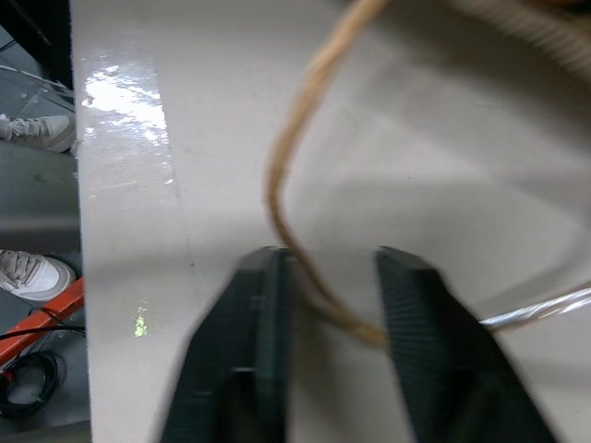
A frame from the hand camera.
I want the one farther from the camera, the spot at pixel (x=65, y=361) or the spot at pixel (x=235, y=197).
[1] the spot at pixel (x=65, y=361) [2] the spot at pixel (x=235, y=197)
[1] the spot at pixel (x=65, y=361)

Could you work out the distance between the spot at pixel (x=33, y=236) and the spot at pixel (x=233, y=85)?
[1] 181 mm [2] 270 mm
[2] 270 mm

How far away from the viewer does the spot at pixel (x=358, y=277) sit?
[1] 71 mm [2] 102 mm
[2] 102 mm

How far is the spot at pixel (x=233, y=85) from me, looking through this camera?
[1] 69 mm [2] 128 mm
[2] 128 mm

